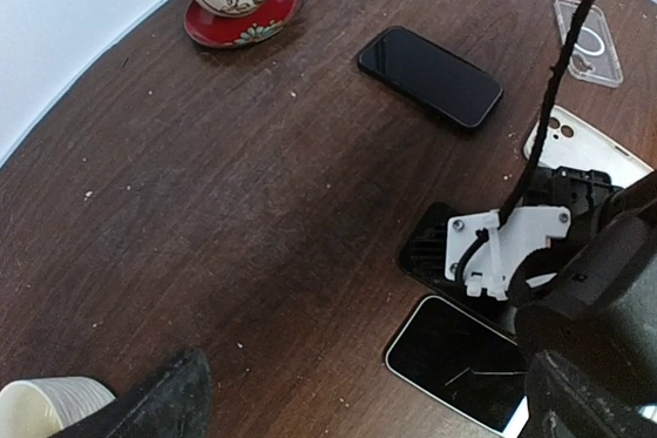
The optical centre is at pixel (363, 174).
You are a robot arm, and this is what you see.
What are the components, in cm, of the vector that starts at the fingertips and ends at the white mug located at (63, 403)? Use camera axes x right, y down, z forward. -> [-22.4, 11.7, 10.7]
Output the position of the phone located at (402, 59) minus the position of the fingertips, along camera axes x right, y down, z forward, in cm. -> [4.0, -17.6, 31.8]
